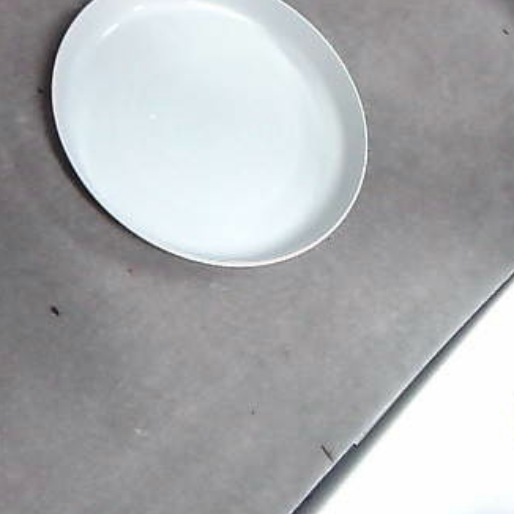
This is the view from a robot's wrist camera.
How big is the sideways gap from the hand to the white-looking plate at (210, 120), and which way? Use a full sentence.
The off-center distance of the white-looking plate at (210, 120) from the gripper centerline is 3.0 cm to the left.
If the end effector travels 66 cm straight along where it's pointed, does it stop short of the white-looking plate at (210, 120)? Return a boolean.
False
